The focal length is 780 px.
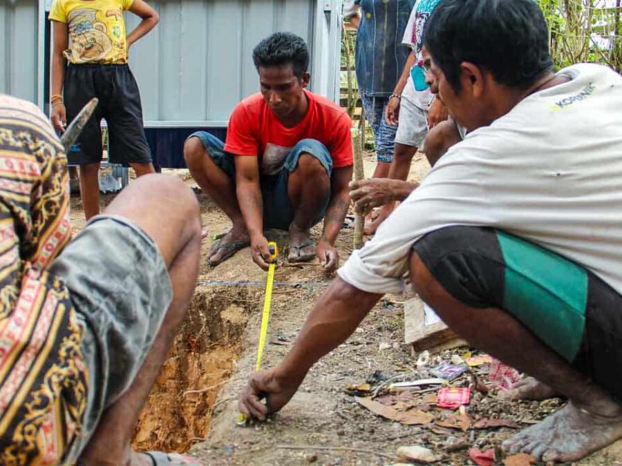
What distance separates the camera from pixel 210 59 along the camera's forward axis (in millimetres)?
5873

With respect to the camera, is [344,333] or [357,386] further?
[357,386]

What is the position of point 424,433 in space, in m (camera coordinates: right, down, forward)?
(0.35, 0.61, 2.37)

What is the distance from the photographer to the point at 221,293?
4083 millimetres

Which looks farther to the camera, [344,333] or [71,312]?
[344,333]

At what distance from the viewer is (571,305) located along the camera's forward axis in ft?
6.29

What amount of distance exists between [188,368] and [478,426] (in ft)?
6.61

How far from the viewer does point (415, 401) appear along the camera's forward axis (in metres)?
2.61

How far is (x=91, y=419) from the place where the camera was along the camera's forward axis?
1.55 m

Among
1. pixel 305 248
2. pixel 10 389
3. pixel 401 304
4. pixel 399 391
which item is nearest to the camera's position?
pixel 10 389

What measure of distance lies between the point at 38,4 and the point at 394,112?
9.68 feet

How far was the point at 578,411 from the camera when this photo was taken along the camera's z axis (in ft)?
6.89

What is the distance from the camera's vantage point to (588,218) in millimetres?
1900

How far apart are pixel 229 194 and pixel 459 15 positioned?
103 inches

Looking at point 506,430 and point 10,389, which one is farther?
point 506,430

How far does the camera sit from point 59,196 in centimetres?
157

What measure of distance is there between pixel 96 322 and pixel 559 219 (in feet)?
3.71

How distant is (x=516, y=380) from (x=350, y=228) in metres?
2.75

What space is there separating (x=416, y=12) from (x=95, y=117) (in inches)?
81.2

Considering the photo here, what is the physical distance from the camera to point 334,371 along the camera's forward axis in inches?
115

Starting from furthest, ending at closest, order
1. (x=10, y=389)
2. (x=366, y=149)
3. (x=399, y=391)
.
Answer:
(x=366, y=149) → (x=399, y=391) → (x=10, y=389)

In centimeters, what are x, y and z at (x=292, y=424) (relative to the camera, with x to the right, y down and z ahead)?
(-6, 61, 246)

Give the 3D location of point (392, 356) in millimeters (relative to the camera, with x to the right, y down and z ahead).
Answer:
(321, 489, 3059)
